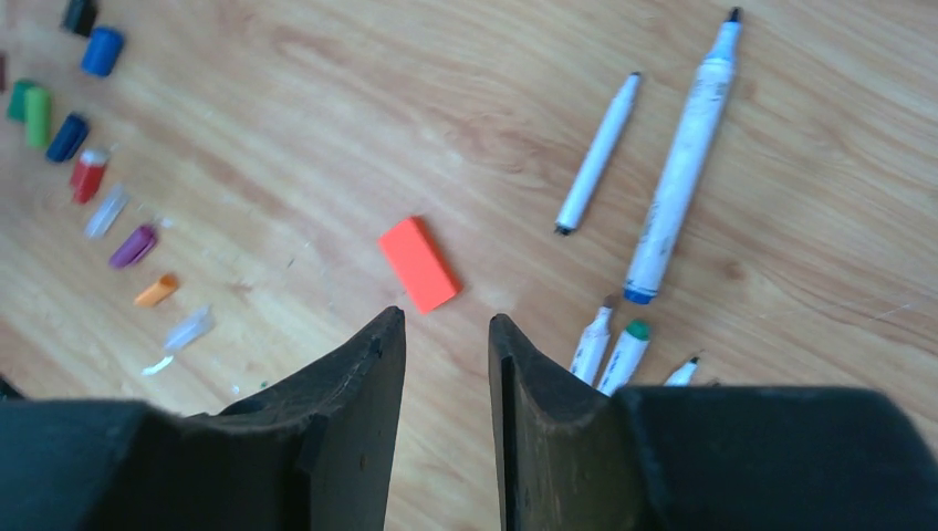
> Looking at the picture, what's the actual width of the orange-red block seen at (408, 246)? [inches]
1in.
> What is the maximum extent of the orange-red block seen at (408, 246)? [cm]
5cm.
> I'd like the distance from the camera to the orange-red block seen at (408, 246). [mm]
262mm.
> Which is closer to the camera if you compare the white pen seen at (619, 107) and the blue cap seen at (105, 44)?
The white pen.
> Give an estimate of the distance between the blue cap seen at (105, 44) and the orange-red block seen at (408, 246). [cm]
26cm.
